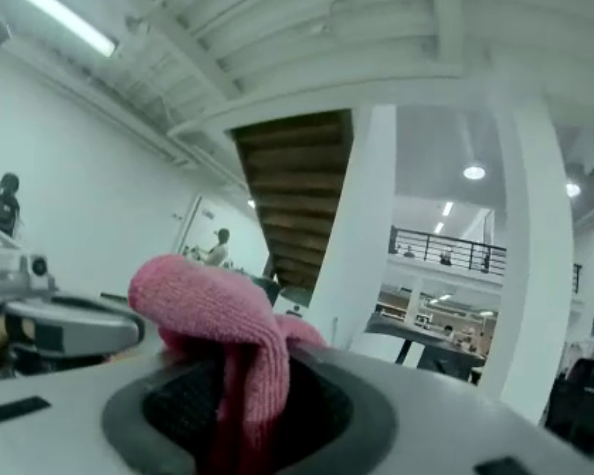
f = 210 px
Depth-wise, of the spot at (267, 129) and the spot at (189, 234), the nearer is the spot at (267, 129).
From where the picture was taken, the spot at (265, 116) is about 6 feet away.
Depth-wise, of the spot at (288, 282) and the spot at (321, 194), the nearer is the spot at (321, 194).
